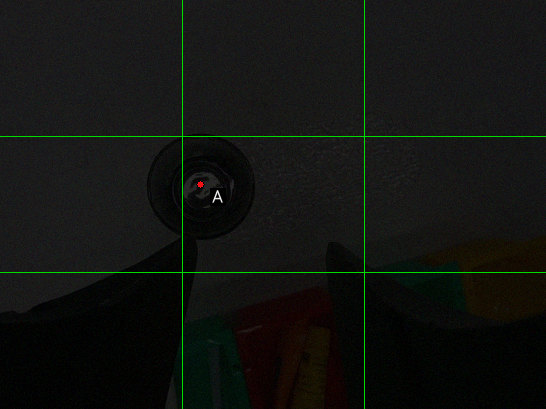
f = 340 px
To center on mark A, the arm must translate left.
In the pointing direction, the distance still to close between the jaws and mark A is 15.3 cm.
